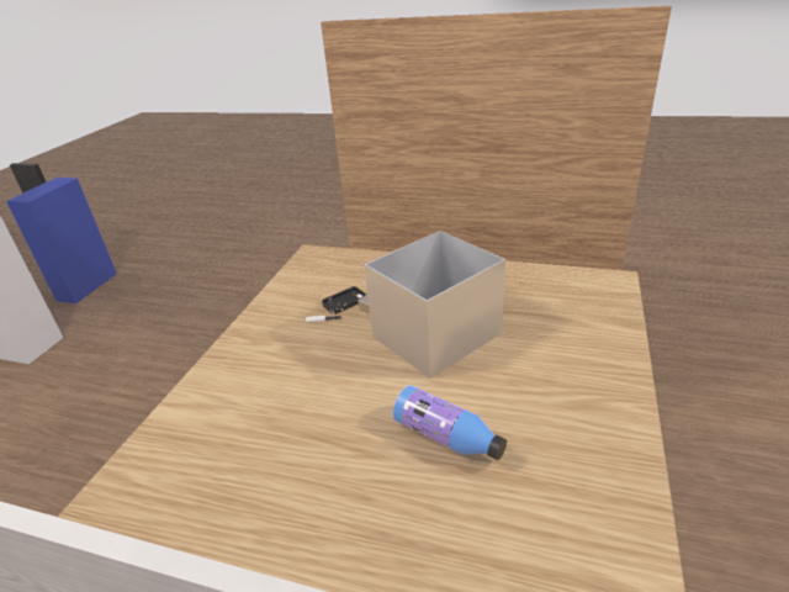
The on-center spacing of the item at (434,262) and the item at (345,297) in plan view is 212 millimetres.
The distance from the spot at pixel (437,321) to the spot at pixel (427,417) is 152 millimetres.
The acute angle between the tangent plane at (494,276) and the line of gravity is 0°.
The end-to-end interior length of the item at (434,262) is 165 millimetres.
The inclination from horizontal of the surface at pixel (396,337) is 90°.
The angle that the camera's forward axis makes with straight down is 57°.
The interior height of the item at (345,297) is 8 millimetres.
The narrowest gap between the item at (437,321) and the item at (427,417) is 62 millimetres.
